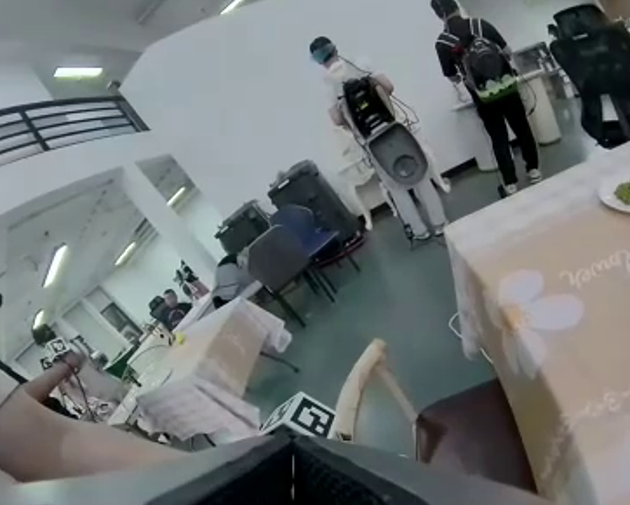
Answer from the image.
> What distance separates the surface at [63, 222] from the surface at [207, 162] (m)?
Looks like 2.10 m.
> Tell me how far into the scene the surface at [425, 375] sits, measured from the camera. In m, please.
It's roughly 1.06 m from the lens.
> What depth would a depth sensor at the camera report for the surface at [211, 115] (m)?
3.11 m from the camera.
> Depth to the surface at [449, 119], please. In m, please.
Roughly 2.72 m.
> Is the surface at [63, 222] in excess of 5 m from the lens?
no
